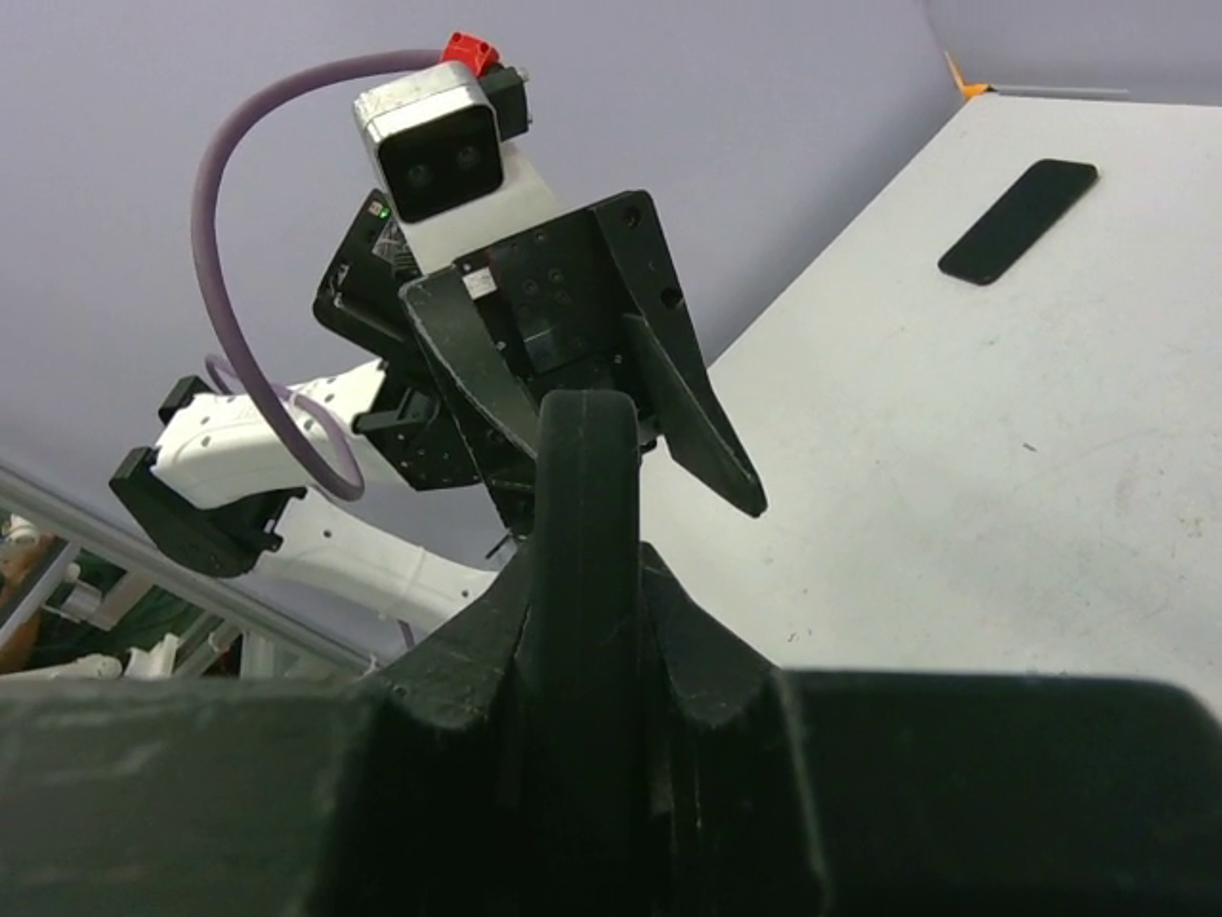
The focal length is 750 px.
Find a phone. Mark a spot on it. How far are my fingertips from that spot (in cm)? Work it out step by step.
Where the fingertips would meet: pixel (592, 551), depth ≈ 14.9 cm
Phone: pixel (1051, 186), depth ≈ 70.9 cm
Forward = object depth - fingertip depth = 70.9 - 14.9 = 56.0 cm
Right of the fingertips ≈ 42.6 cm
Down from the fingertips ≈ -27.6 cm
Total distance = sqrt(forward^2 + right^2 + down^2) = sqrt(56.0^2 + 42.6^2 + (-27.6)^2) = 75.6 cm
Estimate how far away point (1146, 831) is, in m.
0.03
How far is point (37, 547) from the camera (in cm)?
89.9
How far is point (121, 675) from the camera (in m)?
1.37
